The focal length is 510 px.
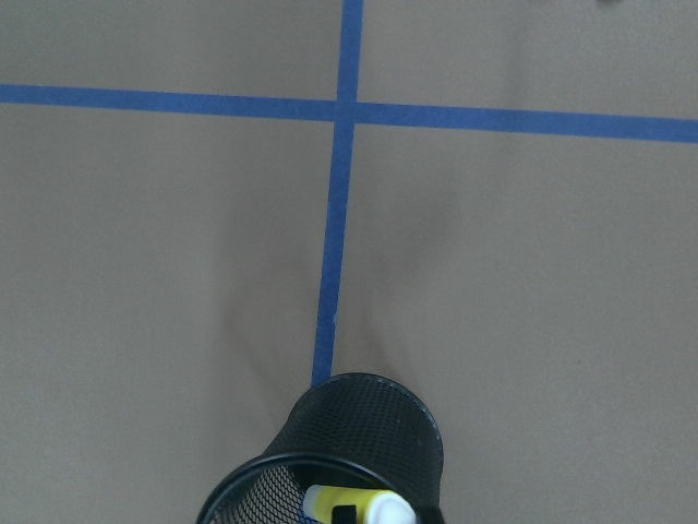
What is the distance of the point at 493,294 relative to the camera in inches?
9.54

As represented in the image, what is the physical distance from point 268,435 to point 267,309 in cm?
6.8

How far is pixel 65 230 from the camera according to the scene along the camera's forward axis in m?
0.280

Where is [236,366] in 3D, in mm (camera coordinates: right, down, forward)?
(-60, 54, 269)

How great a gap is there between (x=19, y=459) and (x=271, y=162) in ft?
0.767

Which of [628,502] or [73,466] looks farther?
[73,466]

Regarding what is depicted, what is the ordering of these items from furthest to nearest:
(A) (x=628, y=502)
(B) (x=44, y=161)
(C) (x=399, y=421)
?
(B) (x=44, y=161)
(A) (x=628, y=502)
(C) (x=399, y=421)

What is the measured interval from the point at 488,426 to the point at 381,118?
0.521ft

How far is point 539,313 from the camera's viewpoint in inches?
9.42

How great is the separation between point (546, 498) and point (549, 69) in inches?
8.01

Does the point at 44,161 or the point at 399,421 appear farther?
the point at 44,161

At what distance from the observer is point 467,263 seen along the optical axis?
0.243 meters

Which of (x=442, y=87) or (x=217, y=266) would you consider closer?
(x=442, y=87)

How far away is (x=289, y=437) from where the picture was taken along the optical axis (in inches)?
7.79

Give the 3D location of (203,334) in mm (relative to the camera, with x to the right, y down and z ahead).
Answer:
(-78, 38, 271)

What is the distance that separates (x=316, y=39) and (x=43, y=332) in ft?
0.727

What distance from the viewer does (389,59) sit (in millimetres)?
241

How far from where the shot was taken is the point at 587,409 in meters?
0.240

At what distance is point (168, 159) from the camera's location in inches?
10.45

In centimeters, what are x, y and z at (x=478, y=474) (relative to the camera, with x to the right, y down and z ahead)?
(6.4, 10.5, 25.2)

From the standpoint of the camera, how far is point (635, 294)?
0.758 feet

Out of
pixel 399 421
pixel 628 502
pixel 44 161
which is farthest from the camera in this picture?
pixel 44 161

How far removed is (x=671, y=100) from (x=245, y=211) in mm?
203
